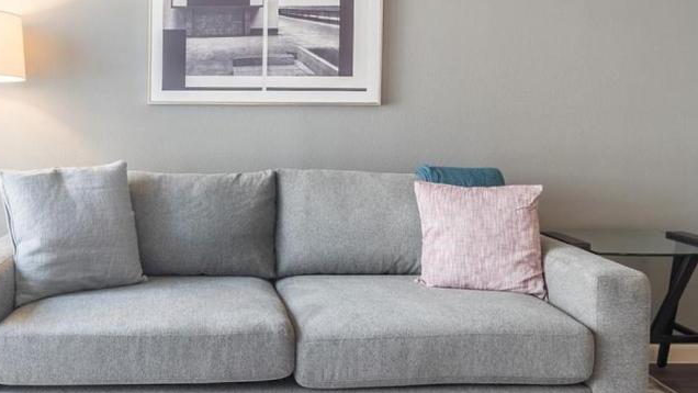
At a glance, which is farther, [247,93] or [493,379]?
[247,93]

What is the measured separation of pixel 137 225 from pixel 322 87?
1003mm

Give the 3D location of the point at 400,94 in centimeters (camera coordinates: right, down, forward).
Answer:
(22, -45, 324)

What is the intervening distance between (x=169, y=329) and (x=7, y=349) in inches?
17.9

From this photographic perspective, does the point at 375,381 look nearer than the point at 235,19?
Yes

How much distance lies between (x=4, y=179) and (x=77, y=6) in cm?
98

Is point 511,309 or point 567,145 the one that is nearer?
point 511,309

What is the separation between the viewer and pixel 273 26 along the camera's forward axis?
3.15 meters

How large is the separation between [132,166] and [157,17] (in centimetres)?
65

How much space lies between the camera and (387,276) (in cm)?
286

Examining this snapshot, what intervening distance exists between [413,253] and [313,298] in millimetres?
557

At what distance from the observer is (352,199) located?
9.49ft

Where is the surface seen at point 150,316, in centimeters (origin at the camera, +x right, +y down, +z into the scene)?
(-59, 36, 218)

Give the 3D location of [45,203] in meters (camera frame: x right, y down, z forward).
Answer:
(-1.02, 0.02, 2.43)

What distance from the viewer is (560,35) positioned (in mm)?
3272

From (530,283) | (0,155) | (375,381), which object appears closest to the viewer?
(375,381)

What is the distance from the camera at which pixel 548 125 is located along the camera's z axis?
10.8ft

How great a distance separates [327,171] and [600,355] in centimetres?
123

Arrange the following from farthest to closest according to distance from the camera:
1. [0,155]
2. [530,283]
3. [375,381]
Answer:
[0,155] > [530,283] > [375,381]

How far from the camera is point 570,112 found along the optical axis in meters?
3.30

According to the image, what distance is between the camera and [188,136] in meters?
3.17

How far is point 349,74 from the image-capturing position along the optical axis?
3.19 metres

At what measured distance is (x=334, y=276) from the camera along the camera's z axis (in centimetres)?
283
